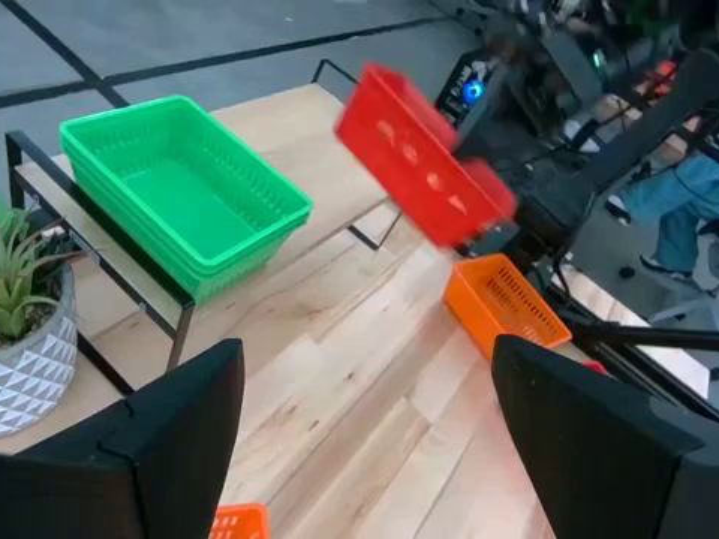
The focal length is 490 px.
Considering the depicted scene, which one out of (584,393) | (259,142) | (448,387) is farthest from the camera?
(448,387)

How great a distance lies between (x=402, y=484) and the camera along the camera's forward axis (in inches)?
19.73

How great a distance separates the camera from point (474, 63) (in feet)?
8.782

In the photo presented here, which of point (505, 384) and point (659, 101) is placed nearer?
point (505, 384)

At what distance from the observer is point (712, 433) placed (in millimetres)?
66

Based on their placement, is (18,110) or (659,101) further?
(18,110)

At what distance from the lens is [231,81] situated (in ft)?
8.888

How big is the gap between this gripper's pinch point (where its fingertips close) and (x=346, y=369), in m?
0.467

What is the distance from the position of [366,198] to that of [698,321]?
2.798 metres

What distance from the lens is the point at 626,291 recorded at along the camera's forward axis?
9.043 ft

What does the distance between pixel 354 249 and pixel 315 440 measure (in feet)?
0.993

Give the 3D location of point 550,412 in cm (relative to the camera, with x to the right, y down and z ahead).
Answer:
(3.3, 2.5, 8.6)

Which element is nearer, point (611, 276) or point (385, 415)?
point (385, 415)

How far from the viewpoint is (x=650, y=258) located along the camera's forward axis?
298.1cm

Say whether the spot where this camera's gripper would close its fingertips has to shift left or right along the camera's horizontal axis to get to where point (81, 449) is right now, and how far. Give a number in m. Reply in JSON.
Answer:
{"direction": "left", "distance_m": 0.036}

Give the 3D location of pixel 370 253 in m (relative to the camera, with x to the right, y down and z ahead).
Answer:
(0.015, -0.023, 0.719)

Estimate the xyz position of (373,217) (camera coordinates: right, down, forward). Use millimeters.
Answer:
(21, -82, 781)

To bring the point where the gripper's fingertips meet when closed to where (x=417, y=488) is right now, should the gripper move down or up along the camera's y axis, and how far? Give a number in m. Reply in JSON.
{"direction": "down", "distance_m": 0.207}

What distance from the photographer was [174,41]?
2.743m

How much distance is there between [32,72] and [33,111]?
0.305 meters

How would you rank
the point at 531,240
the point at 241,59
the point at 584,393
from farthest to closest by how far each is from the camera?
the point at 241,59 → the point at 531,240 → the point at 584,393

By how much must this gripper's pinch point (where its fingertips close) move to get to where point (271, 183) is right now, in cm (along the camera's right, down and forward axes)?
(-7.3, -8.9, 27.6)

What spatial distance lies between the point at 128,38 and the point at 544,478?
10.177 ft

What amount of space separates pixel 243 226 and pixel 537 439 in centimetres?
34.6

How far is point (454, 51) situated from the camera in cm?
442.7

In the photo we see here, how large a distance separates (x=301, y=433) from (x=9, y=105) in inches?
84.99

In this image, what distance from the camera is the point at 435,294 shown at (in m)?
0.718
